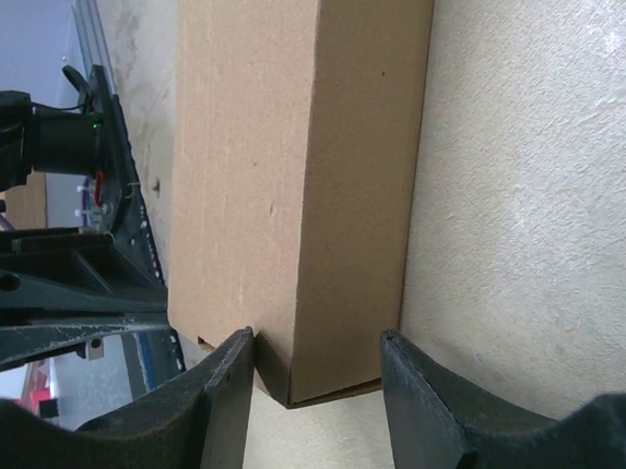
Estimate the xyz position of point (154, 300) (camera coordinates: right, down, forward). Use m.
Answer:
(-0.077, 0.032, 0.231)

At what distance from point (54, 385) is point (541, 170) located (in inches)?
33.39

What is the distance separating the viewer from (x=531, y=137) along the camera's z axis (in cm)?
13.0

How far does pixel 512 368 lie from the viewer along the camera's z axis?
0.13 meters

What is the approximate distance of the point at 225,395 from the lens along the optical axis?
9.8cm

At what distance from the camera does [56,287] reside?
0.742 feet

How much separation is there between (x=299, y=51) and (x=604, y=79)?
0.08 m

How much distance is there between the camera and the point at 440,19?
0.16 m

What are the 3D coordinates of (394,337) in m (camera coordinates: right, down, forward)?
(0.023, 0.028, 0.130)

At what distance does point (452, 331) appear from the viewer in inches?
5.97

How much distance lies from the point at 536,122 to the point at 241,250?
9.7cm

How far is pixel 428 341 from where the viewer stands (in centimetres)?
16.0

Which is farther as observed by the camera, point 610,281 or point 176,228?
point 176,228

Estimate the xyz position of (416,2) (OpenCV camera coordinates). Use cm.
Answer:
(3.3, -7.4, 15.1)

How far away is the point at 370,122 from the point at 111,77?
1.482 feet

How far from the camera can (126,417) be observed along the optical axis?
77mm

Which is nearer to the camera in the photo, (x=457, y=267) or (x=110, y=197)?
(x=457, y=267)

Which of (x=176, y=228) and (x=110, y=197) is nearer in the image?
(x=176, y=228)

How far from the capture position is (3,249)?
255 millimetres

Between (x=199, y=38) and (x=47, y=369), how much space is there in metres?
0.81

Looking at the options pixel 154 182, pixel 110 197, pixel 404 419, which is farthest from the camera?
pixel 110 197

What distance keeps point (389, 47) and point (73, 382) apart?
66.2cm

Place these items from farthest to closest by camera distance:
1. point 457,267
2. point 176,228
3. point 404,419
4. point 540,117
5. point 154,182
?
point 154,182 > point 176,228 > point 457,267 > point 540,117 > point 404,419
